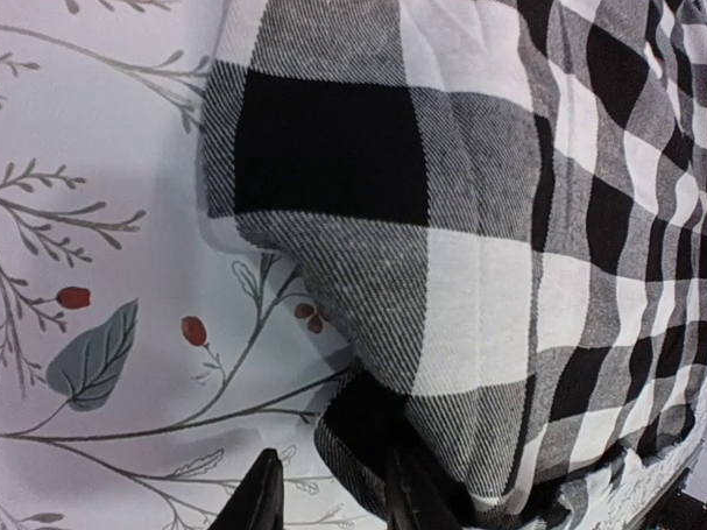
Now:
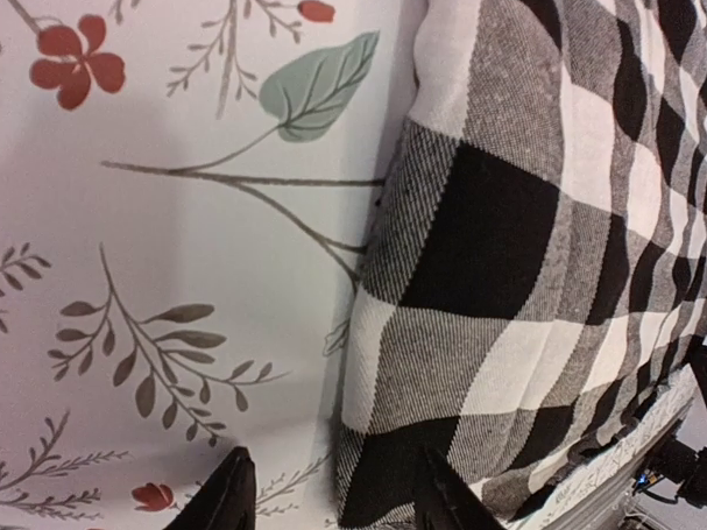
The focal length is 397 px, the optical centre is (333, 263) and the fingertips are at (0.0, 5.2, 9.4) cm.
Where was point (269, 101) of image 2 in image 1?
[55, 384]
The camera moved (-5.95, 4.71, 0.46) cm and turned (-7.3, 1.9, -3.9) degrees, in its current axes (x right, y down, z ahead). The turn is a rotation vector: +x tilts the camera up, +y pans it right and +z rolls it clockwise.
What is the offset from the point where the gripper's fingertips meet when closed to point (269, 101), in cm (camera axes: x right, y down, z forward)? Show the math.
Same point in image 1: (55, 384)
Lens distortion: too large to triangulate
Depth ≈ 7.4 cm
Right of the camera ≈ -1.3 cm
Down from the camera ≈ -3.2 cm
Offset = (right, down, depth) - fingertips = (-1.3, -3.2, 7.4) - (0.0, 5.2, 9.4) = (-1.3, -8.4, -2.0) cm
Between the fingers? no
